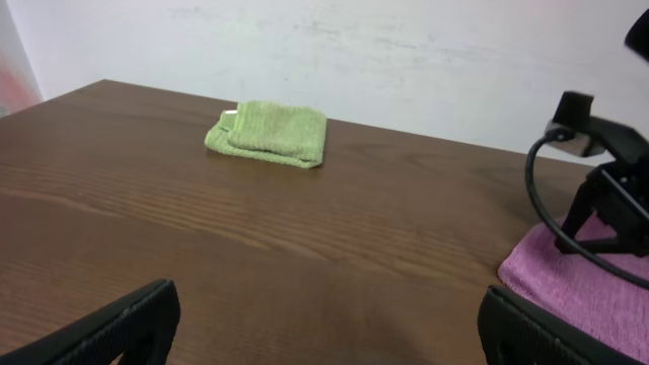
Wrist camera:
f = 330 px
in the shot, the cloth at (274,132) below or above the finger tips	above
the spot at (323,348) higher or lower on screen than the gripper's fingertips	lower
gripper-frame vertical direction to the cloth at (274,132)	down
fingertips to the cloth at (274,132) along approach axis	39.4 cm
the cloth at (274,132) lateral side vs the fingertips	left
